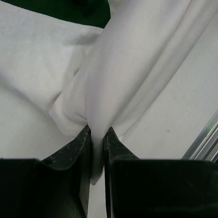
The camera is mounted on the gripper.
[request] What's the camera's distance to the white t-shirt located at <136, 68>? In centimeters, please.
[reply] 13.6 cm.
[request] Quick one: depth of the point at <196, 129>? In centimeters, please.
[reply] About 26.0 cm from the camera.
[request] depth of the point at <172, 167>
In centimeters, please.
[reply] The depth is 3.4 cm.
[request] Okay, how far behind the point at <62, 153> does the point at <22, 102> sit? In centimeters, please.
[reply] 10.5 cm farther.
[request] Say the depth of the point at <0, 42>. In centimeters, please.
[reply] Approximately 17.0 cm.
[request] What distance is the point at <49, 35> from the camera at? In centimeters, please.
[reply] Somewhere near 18.2 cm.
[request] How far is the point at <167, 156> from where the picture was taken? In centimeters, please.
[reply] About 25.6 cm from the camera.
